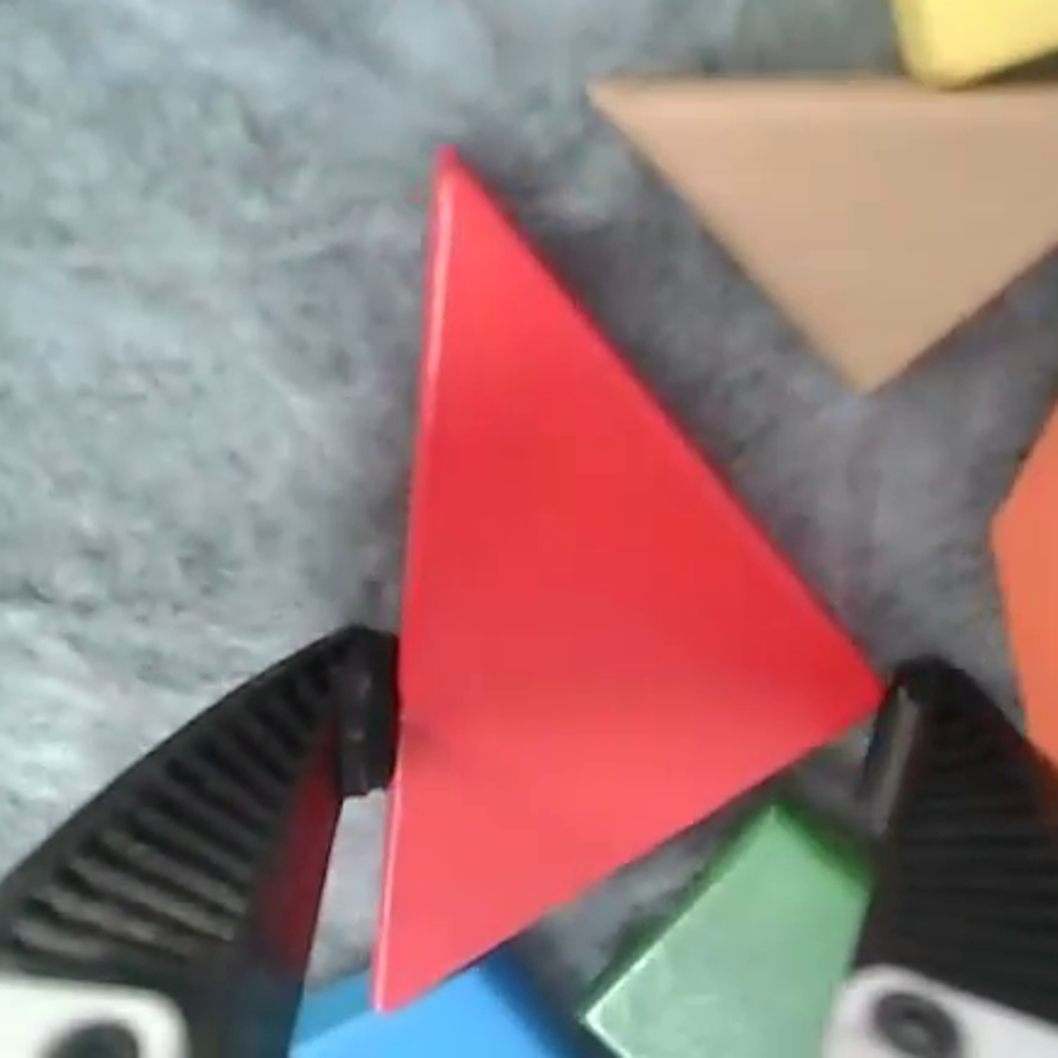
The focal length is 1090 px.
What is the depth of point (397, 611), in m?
0.114
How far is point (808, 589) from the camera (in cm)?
11.0
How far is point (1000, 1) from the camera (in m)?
0.079
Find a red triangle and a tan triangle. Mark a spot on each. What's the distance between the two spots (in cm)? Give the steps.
Red triangle: pixel (582, 623), depth ≈ 10.8 cm
Tan triangle: pixel (898, 193), depth ≈ 8.7 cm
Offset in the image plane ≈ 4.4 cm
Depth offset = 10.8 − 8.7 = 2.1 cm
Distance = √(offset in the image plane² + depth offset²) = √(4.4² + 2.1²) = 4.9 cm
